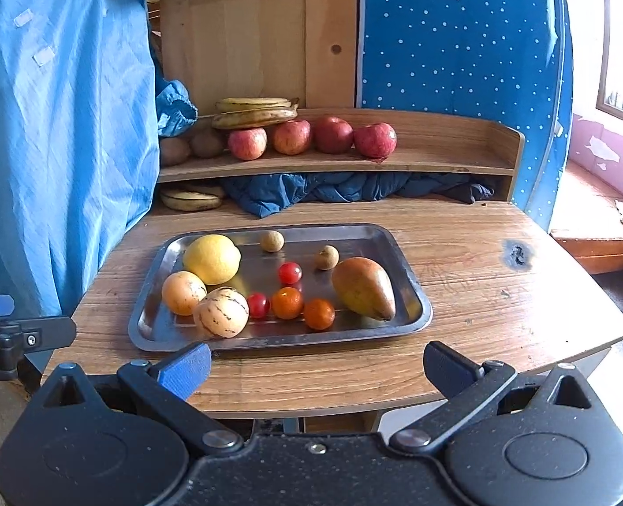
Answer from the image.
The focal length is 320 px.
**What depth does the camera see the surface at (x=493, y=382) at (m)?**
It's about 0.073 meters away.

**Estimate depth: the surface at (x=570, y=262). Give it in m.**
Around 0.395 meters.

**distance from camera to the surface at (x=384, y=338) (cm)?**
The surface at (x=384, y=338) sits about 30.3 centimeters away.

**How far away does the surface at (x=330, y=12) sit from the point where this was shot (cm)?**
Depth: 46.4 centimeters.

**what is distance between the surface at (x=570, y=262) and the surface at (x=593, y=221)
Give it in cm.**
My estimate is 136.1 centimeters.

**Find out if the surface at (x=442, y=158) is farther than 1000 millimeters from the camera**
no

